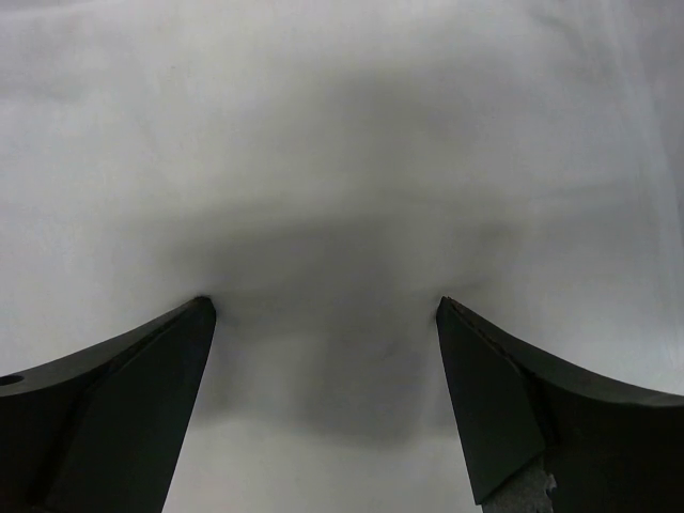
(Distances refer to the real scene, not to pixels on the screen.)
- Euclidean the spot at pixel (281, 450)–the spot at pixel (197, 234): 9.3 centimetres.
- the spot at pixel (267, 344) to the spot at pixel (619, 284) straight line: 12.4 centimetres.
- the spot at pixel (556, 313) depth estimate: 14.6 centimetres.
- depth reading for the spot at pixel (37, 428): 6.4 centimetres.
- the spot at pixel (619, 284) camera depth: 14.2 centimetres.
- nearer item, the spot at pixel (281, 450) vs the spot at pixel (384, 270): The spot at pixel (384, 270).
